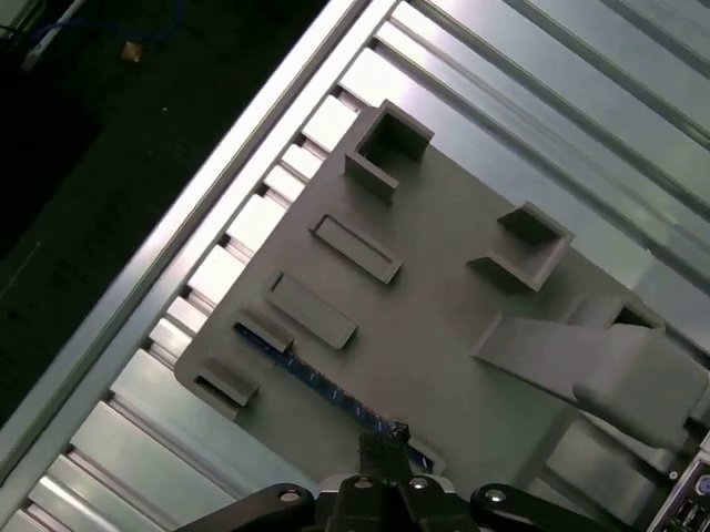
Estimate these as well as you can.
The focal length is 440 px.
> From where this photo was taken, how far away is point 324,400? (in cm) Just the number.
26.4
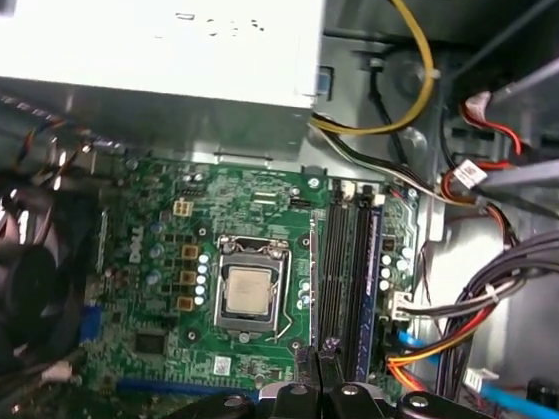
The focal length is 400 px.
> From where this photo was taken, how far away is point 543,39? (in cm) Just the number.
18.8
